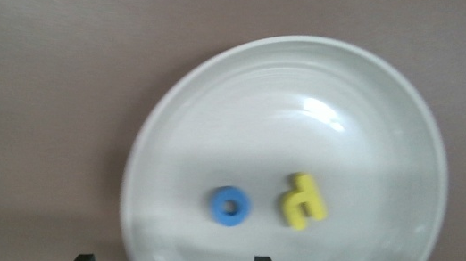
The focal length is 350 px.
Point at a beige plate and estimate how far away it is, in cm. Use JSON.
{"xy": [287, 108], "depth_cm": 21.6}
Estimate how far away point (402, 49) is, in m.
0.222
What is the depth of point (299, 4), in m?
0.211
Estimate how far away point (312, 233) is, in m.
0.233
